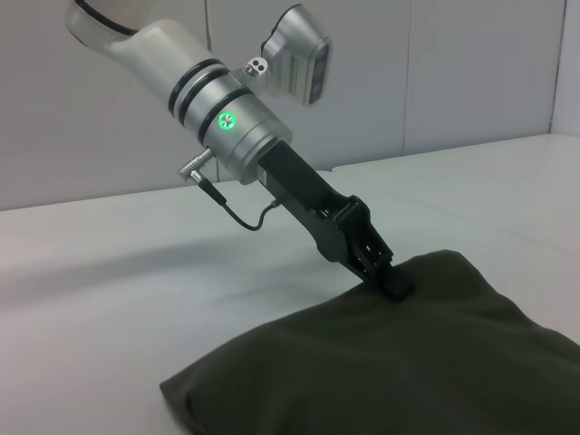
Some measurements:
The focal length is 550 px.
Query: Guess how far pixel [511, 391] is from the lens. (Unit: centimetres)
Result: 33.0
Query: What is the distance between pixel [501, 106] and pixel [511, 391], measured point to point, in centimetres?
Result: 96.1
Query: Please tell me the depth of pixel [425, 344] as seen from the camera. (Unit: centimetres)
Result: 39.0
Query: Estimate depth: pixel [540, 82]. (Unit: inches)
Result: 47.2
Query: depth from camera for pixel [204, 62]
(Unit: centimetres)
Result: 47.7
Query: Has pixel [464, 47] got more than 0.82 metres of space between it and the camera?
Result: Yes.
